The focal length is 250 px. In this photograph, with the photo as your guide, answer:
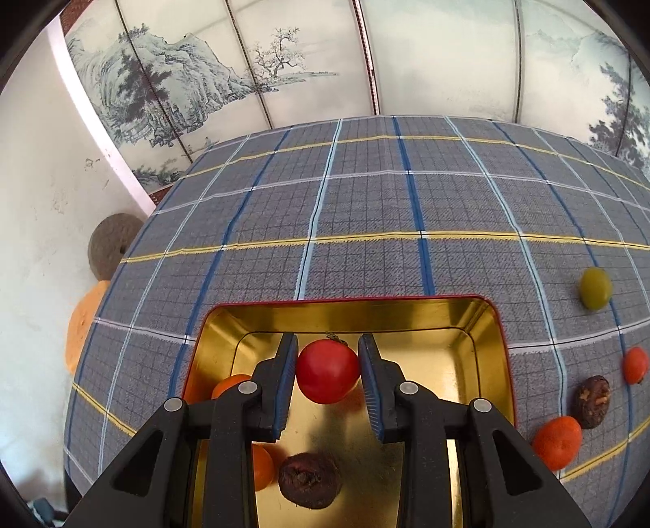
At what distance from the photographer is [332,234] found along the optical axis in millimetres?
235

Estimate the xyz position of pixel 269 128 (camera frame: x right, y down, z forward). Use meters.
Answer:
(-0.243, -0.636, 0.930)

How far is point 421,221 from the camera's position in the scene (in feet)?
0.729

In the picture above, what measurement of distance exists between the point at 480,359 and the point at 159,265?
0.353 m

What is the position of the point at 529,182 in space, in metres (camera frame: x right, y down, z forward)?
(0.265, -0.121, 0.228)

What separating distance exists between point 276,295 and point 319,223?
0.088m

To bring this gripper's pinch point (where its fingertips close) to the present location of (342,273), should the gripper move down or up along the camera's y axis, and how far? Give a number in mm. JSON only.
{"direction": "up", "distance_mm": 36}

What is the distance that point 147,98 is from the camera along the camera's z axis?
2.422 ft

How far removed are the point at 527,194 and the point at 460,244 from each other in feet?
0.466

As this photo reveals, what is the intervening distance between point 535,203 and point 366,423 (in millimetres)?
291

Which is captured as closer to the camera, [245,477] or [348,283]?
[245,477]

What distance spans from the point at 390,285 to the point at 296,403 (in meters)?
0.112

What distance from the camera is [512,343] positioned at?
0.453ft

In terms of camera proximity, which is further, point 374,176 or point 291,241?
point 374,176

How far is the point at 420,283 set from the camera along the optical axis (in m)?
0.185

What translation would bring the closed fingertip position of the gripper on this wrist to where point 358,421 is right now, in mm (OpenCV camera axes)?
(21, 58, 7)

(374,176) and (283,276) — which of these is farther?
(374,176)

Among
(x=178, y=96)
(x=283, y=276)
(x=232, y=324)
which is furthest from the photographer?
(x=178, y=96)

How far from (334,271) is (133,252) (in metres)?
0.339

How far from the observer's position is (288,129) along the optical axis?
0.444m

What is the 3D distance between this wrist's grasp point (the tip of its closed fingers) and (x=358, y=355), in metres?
0.025

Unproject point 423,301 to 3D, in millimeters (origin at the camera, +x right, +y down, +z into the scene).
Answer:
(52, 14, 126)

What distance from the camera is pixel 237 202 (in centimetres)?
31.0

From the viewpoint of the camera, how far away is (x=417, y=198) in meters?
0.242

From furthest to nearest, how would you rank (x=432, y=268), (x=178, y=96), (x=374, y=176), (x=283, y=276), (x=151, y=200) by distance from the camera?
1. (x=151, y=200)
2. (x=178, y=96)
3. (x=374, y=176)
4. (x=283, y=276)
5. (x=432, y=268)

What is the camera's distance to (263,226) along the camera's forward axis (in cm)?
26.5

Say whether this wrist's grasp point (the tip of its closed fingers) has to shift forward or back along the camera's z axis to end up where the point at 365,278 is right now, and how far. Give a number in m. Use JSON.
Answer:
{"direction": "forward", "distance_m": 0.069}
